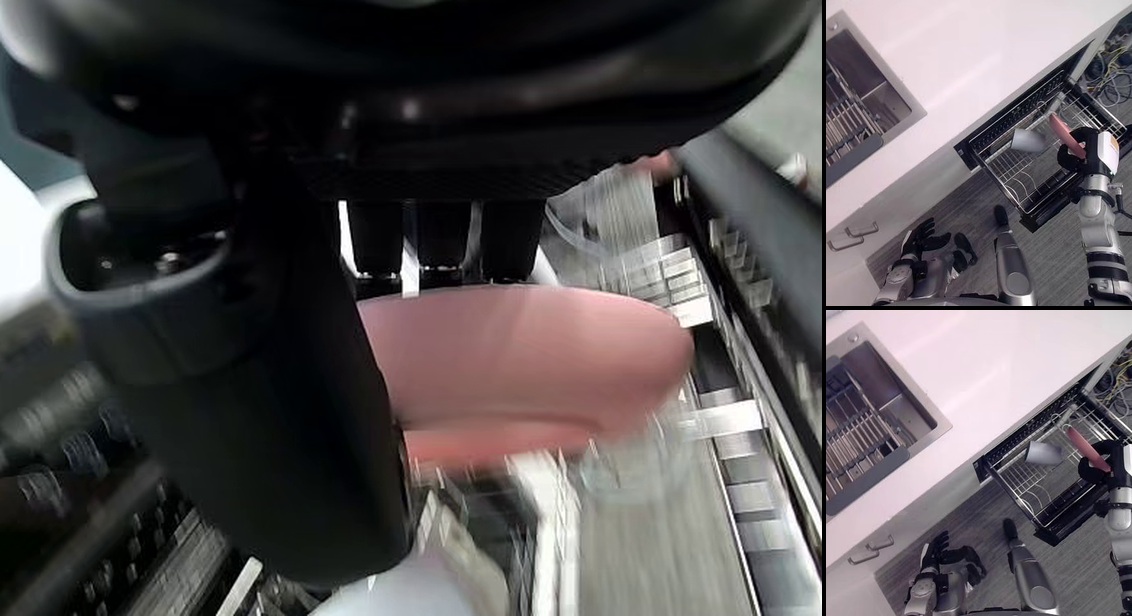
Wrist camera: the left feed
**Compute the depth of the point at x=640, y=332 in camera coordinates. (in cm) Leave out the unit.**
10.0

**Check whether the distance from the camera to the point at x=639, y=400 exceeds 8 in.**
no

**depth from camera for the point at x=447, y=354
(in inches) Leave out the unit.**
4.0

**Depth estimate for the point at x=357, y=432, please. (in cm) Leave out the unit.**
6.4

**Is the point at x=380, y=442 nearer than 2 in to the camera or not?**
no

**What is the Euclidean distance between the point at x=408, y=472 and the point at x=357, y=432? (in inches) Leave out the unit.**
1.3

